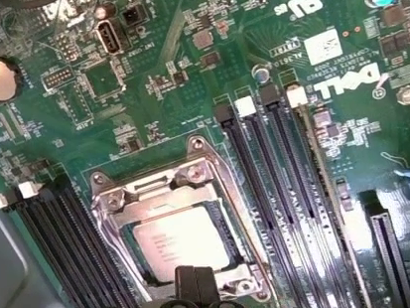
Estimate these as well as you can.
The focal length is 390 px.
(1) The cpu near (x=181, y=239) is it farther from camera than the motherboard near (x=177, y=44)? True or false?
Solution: True.
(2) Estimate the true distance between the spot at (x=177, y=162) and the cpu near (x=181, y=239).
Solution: They're about 0.041 m apart.
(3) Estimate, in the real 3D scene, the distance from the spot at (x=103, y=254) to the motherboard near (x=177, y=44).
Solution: Roughly 0.121 m in a straight line.
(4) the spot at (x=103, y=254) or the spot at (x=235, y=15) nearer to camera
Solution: That would be the spot at (x=235, y=15).
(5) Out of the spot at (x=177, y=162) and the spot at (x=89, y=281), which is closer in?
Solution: It's the spot at (x=177, y=162).
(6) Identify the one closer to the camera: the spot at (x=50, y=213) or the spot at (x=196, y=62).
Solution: Going with the spot at (x=196, y=62).
